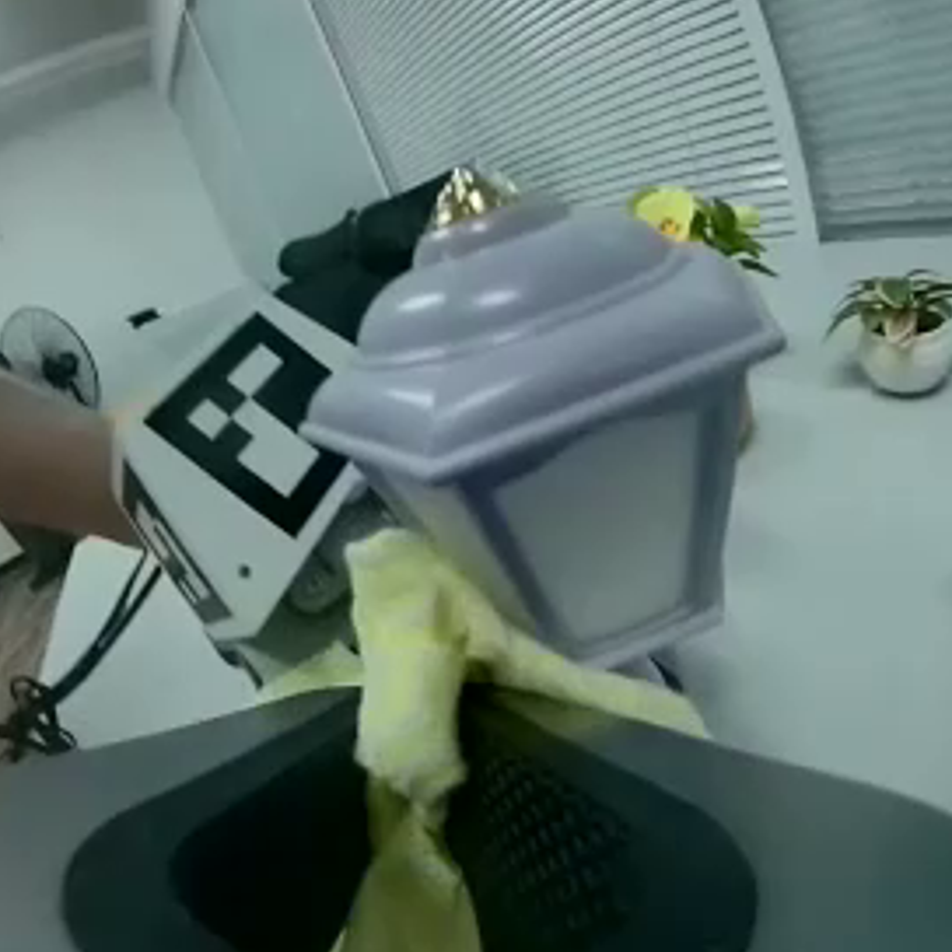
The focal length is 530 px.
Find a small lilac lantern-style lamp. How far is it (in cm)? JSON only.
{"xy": [537, 397], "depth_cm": 6.0}
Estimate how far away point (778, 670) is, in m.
0.17
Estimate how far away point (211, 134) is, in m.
2.56
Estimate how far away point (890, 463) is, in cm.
22.9
